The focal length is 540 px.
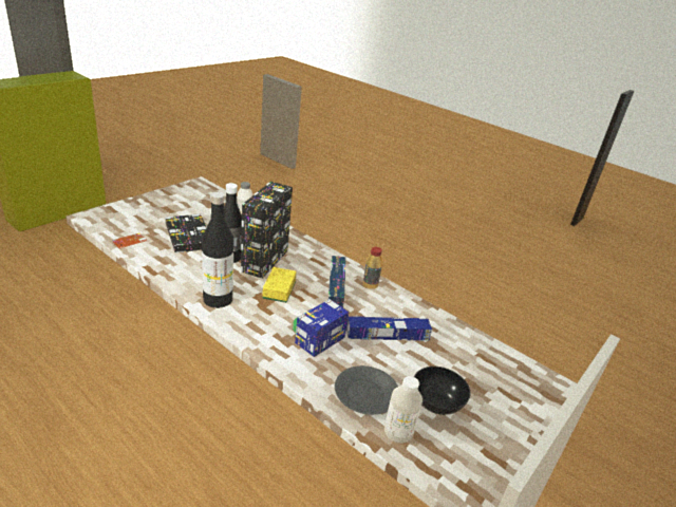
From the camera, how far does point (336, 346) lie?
1295mm

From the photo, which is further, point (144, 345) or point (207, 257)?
point (144, 345)

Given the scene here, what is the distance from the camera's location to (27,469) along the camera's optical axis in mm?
1752

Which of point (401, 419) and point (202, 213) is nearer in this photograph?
point (401, 419)

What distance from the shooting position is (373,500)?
70.82 inches

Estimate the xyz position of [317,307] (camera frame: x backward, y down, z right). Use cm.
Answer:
(-128.3, 13.0, -4.9)

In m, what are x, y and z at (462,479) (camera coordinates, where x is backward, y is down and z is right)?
(-1.021, 0.428, 0.235)

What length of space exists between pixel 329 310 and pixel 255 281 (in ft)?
0.971

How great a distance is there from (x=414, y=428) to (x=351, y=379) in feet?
0.617

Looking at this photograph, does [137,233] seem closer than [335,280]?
No

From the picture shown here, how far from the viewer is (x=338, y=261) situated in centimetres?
154.7

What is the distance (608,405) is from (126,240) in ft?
6.697

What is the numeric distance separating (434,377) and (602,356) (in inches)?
13.89

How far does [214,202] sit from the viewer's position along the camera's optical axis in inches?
48.65

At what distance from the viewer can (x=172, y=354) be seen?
2.266m

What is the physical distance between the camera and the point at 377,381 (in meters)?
1.204

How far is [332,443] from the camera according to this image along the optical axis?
6.481ft
